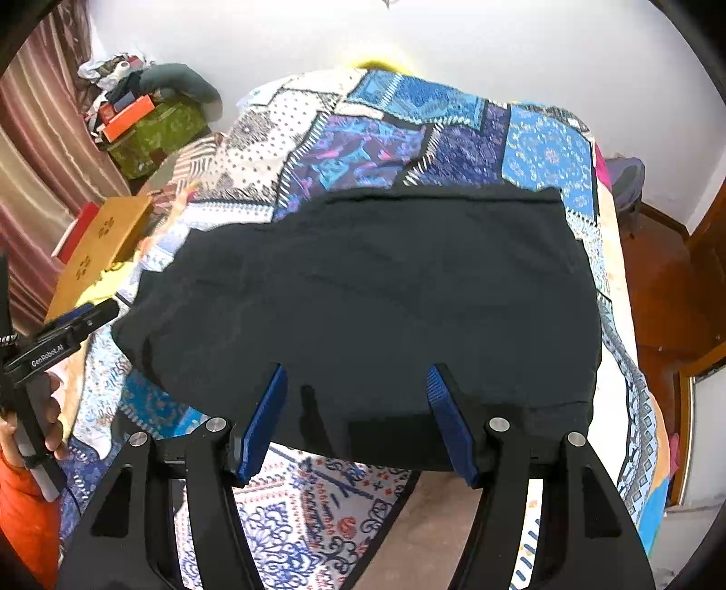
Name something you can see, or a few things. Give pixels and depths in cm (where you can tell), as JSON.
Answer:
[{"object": "wooden door", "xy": [711, 253]}, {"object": "bedspread", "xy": [372, 141], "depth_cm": 38.0}, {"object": "green bag", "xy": [154, 127], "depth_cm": 92.1}, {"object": "brown cardboard box", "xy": [100, 245]}]

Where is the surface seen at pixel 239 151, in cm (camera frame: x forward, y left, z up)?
(39.5, 18.9, 24.9)

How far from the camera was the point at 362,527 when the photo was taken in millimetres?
139

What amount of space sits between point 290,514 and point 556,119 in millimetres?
719

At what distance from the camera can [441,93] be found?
0.409 metres

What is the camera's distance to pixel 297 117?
40.8cm

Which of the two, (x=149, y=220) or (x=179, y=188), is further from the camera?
(x=179, y=188)

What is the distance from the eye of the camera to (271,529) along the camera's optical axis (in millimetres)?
145

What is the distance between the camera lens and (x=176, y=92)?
90.9 centimetres

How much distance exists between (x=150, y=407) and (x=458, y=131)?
1.984 feet

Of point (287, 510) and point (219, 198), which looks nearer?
point (287, 510)

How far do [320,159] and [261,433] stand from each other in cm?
39.2

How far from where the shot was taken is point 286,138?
1.312ft

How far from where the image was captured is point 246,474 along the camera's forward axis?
6.2 centimetres

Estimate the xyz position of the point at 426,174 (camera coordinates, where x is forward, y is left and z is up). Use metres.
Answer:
(0.293, -0.085, 0.145)

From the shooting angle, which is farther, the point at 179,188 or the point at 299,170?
the point at 179,188

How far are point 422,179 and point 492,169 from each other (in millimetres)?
180

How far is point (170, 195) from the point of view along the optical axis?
0.716 meters
